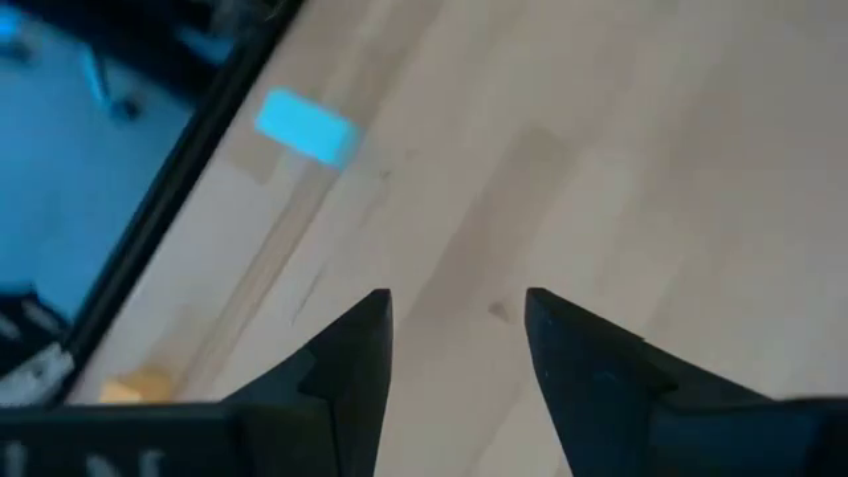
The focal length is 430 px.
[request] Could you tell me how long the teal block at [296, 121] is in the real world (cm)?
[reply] Roughly 6.7 centimetres
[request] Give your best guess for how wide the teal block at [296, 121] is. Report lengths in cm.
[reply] Roughly 3.5 centimetres
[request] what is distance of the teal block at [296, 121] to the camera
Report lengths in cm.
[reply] Roughly 29.0 centimetres
